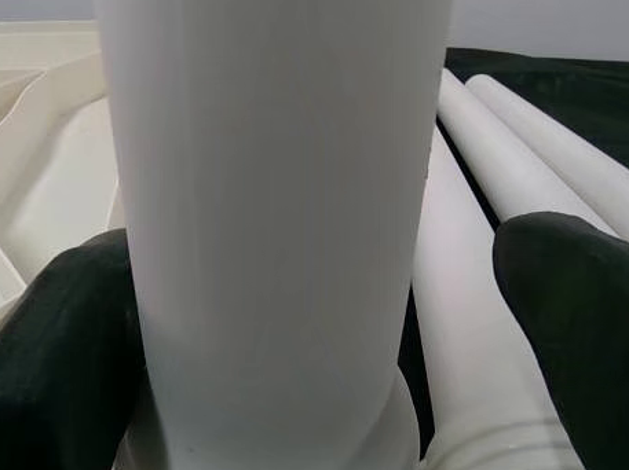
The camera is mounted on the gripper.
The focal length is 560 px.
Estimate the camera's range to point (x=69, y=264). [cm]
7.2 centimetres
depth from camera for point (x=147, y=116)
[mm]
54 millimetres
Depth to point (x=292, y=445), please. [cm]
6.9 centimetres
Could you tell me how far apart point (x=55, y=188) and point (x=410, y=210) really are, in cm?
24.0 centimetres
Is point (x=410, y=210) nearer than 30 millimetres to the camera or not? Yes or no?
no
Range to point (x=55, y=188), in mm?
261 millimetres
